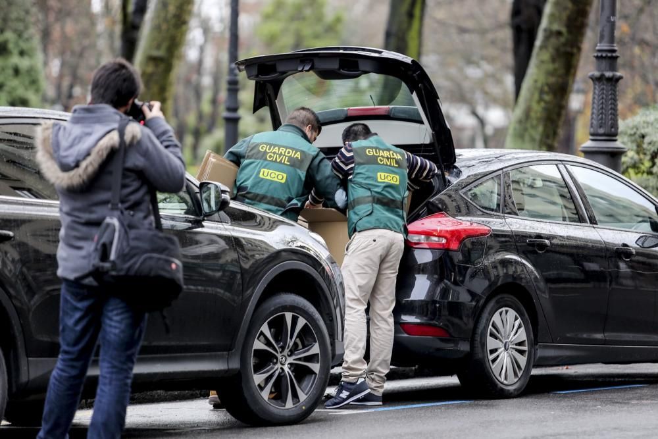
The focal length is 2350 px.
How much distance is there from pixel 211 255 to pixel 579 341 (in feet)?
15.4

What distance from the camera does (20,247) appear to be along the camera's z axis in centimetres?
1088

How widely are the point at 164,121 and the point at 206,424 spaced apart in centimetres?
389

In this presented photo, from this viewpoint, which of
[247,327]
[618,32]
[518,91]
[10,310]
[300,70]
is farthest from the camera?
[618,32]

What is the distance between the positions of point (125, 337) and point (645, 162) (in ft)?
57.0

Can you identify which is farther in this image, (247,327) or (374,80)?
(374,80)

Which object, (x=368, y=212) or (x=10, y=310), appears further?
(x=368, y=212)

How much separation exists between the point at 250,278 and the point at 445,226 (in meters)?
2.40

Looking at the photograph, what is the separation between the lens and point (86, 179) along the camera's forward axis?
999 cm

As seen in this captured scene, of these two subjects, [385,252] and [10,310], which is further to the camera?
[385,252]

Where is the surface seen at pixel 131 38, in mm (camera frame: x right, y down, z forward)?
(-3440, -3148, 40937)

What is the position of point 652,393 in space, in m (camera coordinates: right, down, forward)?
(2.28, 1.23, 16.56)

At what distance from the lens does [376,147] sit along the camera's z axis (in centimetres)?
1555

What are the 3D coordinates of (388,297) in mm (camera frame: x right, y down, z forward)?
(387, 509, 15297)

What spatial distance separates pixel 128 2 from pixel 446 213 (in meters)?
25.9

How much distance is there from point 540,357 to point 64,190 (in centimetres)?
675

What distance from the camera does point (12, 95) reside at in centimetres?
6581

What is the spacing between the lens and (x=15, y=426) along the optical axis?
46.4 ft

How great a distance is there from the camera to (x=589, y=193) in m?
17.4

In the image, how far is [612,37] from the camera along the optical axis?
25.0 meters

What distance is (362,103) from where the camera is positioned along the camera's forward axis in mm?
17484

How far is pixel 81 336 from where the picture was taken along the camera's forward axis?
1022cm

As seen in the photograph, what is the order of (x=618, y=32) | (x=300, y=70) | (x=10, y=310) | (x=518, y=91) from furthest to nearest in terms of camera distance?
(x=618, y=32) → (x=518, y=91) → (x=300, y=70) → (x=10, y=310)
